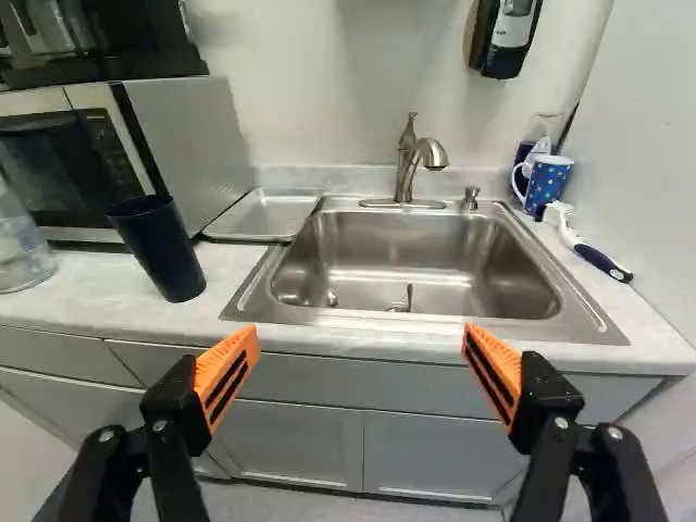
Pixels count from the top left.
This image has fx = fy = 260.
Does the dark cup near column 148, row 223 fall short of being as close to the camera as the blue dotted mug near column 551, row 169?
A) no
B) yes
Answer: A)
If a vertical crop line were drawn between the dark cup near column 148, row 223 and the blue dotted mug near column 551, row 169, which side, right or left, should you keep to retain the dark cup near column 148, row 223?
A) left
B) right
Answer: A)
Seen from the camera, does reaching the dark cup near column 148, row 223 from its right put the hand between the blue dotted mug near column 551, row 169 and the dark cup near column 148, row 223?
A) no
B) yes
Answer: B)
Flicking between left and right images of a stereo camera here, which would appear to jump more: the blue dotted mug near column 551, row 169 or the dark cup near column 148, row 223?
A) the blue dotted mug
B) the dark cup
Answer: B)
